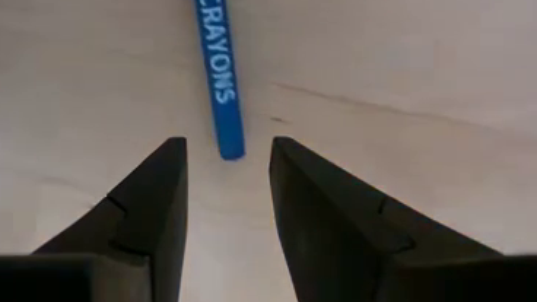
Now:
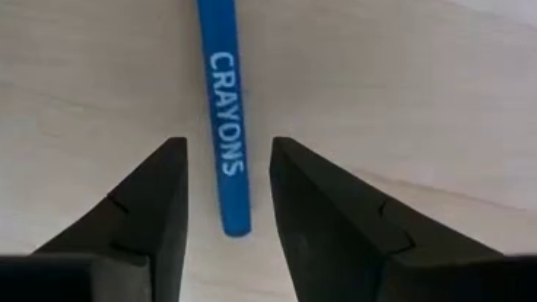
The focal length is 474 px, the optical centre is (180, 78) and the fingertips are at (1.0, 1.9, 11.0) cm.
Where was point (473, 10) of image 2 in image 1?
out of view
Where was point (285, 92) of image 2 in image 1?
[269, 26]
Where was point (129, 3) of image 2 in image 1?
out of view
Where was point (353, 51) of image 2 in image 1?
out of view
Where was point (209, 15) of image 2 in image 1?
out of view
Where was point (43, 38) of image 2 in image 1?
out of view
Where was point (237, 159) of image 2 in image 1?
[228, 88]
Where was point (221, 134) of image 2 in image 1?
[212, 64]
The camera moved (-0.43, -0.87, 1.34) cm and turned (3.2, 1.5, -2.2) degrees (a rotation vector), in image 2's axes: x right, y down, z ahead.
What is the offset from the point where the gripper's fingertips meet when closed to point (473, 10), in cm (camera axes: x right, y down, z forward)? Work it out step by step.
Same point in image 1: out of view, so can't triangulate
Depth ≈ 10.5 cm
Right of the camera = (x - centre x) · depth / focal length = (473 - 180) · 10.5 / 474 = 6.5 cm
Down from the camera = (y - centre y) · depth / focal length = (10 - 78) · 10.5 / 474 = -1.5 cm
From the fingertips = (right, down, depth) - fingertips = (6.5, -1.5, 10.5) - (1.0, 1.9, 11.0) = (5.5, -3.4, -0.5) cm
Between the fingers? no
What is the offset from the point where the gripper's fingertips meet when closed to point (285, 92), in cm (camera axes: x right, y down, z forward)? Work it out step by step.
Same point in image 1: (269, 26)
Lens distortion: small
Corrected for the turn = (269, 26) rotated by (-3.2, -1.5, 2.2) degrees = (257, 56)
Disparity in y = 56 - 92 = -36 px
Pixels from centre = 56 - 78 = -22 px
Depth = (focal length · move down - pixels from centre · move ahead) / disparity = (474 · (-0.87) - (-22) · 1.34) / (-36) = (-412.38 - (-29.48)) / (-36) = -382.9 / (-36) = 10.6 cm
Right of the camera = (x - centre x) · depth / focal length = (285 - 180) · 10.6 / 474 = 2.3 cm
Down from the camera = (y - centre y) · depth / focal length = (92 - 78) · 10.6 / 474 = 0.3 cm
From the fingertips = (right, down, depth) - fingertips = (2.3, 0.3, 10.6) - (1.0, 1.9, 11.0) = (1.3, -1.6, -0.4) cm
Between the fingers? maybe
